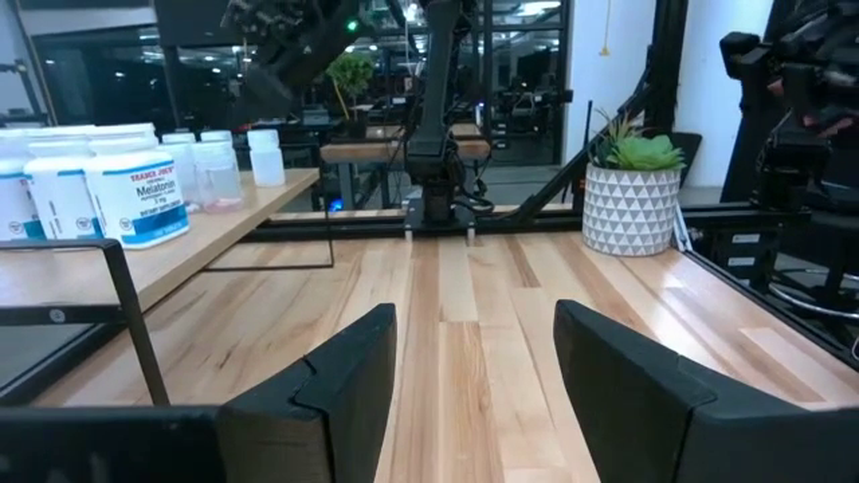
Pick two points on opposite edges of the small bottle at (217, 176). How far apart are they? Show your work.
True size ≈ 3.4 cm
Edges: (198, 179), (238, 173)
Size in the image = sqrt((238 - 198)^2 + (179 - 173)^2) = 40 px
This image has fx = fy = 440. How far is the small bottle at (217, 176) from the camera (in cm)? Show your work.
Distance from the camera = focal length * true size / size in the image = 440 * 3.4 / 40 = 37.4 cm
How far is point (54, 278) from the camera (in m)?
0.223
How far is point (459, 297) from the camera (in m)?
0.540
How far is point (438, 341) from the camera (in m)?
0.450
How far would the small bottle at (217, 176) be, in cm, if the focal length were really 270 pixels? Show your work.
Distance from the camera = focal length * true size / size in the image = 270 * 3.4 / 40 = 22.9 cm
